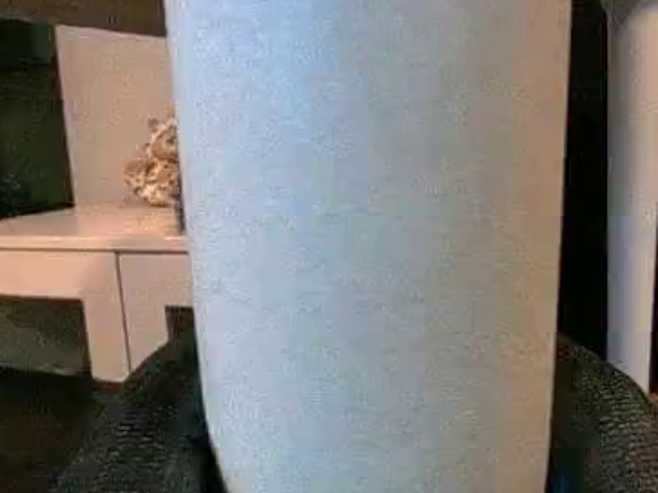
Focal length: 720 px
Find the distance between the held leg at (365,256) and the camera. Answer in m. Roughly is fine.
0.06
How much distance separates the camera from the surface at (305,281), in m? Roughly is fine.
0.06
depth from camera for the surface at (417,399)
Answer in m. Roughly is fine.
0.07
Depth reading at the surface at (354,330), in m? Roughly is fine.
0.06
Estimate the true distance between the surface at (354,330) and the surface at (464,481). Answer in m. Roughly is fine.
0.02
What distance is the surface at (278,392) from the camera at, in m? Roughly is fine.
0.07
what is distance of the surface at (464,481) to the camera
Answer in m. Roughly is fine.
0.07
